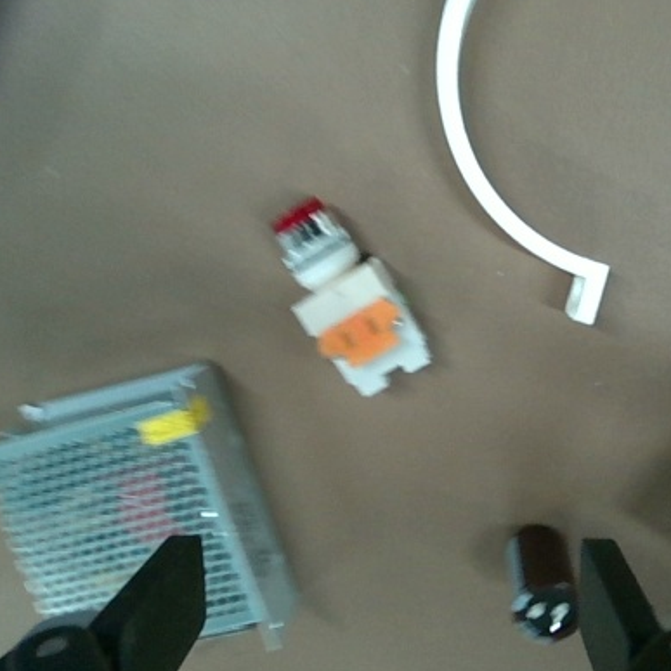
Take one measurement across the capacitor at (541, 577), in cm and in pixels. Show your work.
Physical span ≈ 5.3 cm
Opposite edges: (537, 523), (547, 641)
Apparent span = √((547 − 537)² + (641 − 523)²) = 118 px
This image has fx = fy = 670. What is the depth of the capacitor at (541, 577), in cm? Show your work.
Distance = focal length × physical span ÷ apparent span = 670 × 5.3 ÷ 118 = 30.1 cm
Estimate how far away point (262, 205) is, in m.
0.290
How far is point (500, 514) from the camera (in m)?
0.318
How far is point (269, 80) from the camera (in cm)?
27.8
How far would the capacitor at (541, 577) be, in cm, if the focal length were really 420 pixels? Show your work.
Distance = focal length × physical span ÷ apparent span = 420 × 5.3 ÷ 118 = 18.9 cm
